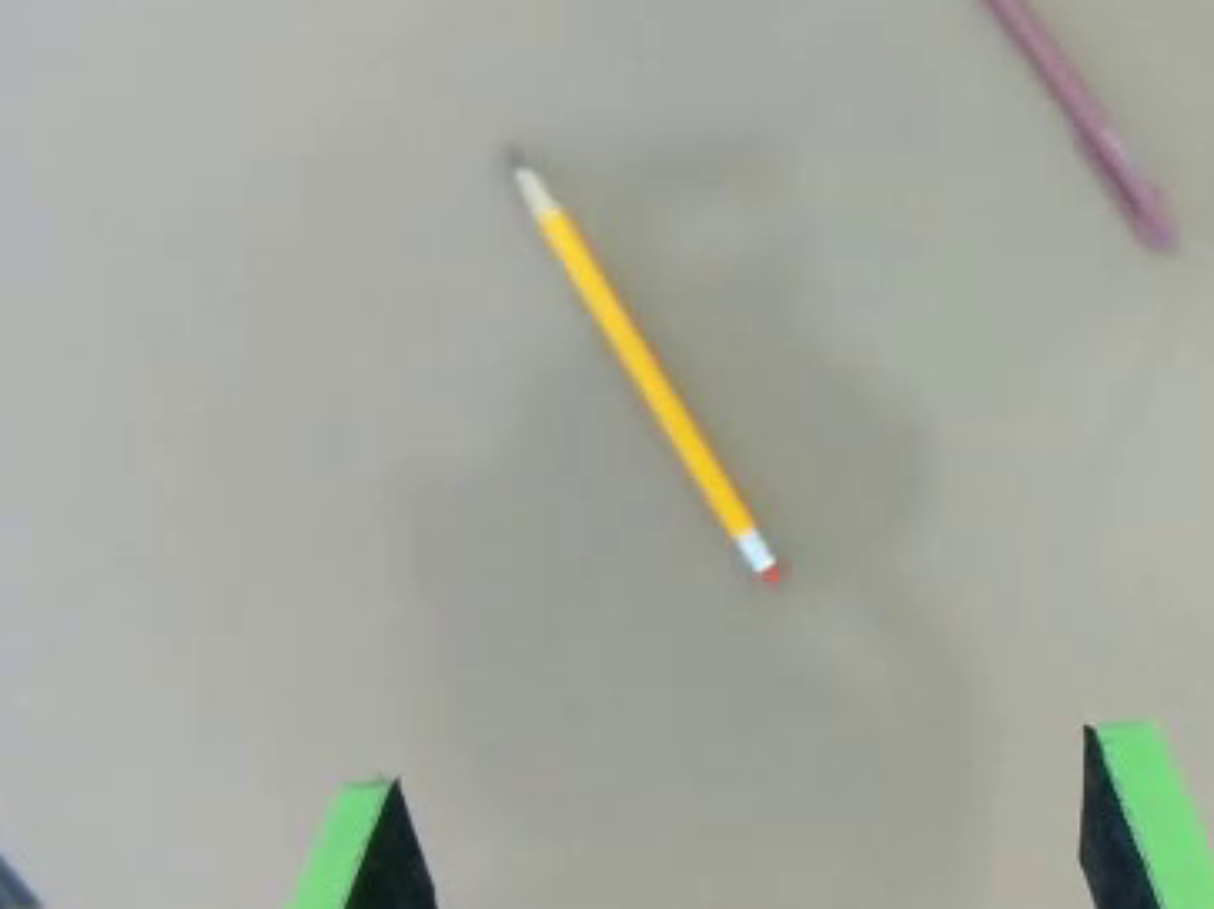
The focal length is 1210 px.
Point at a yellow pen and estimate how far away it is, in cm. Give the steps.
Pixel: (643, 372)
Endpoints: (513, 155), (774, 583)
Size in the image = sqrt((774 - 513)^2 + (583 - 155)^2) = 501 px
Actual size ≈ 16.0 cm
Depth = focal length * actual size / size in the image = 1210 * 16.0 / 501 = 38.6 cm
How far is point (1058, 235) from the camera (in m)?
0.375
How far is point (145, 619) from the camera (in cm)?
39.2
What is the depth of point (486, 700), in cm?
39.5
